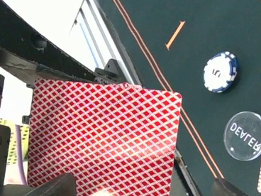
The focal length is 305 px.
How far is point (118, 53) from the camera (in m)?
0.522
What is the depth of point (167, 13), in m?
0.425
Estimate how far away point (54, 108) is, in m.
0.165
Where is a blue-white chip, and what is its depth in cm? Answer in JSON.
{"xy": [220, 72], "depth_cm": 32.7}
